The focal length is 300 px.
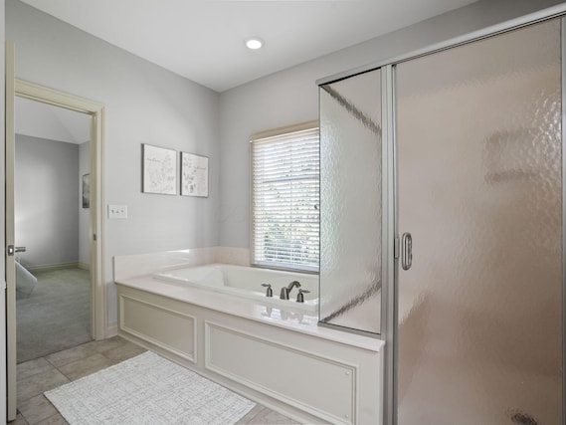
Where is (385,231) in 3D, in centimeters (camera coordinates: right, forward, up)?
(50, 147, -9)

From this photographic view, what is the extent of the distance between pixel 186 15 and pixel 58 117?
4214mm

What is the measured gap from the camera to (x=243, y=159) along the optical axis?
11.2 feet

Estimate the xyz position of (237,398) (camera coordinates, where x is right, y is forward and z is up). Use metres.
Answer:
(-0.27, 1.77, -1.11)

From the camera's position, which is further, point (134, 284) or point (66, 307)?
point (66, 307)

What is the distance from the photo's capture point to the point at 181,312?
2.11 meters

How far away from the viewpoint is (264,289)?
9.81 feet

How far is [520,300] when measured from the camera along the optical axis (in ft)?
3.90

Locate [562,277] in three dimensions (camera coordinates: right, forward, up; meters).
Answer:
(1.02, 1.11, -0.24)

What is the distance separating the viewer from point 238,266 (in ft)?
10.9

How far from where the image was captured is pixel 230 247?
3499 mm

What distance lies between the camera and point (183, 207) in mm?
3236

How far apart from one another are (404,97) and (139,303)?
2418 millimetres

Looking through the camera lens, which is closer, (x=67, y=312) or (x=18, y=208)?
(x=67, y=312)

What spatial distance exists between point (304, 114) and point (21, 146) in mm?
5230

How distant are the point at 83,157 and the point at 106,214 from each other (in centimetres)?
408

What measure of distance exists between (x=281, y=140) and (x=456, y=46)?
196cm

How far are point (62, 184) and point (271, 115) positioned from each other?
4.76 metres

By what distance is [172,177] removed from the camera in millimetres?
3098

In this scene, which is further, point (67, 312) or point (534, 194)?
point (67, 312)

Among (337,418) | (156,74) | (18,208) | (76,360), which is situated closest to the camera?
(337,418)

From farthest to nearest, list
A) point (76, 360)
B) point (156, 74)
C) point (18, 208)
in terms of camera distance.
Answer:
1. point (18, 208)
2. point (156, 74)
3. point (76, 360)

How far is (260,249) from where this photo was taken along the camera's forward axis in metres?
3.26
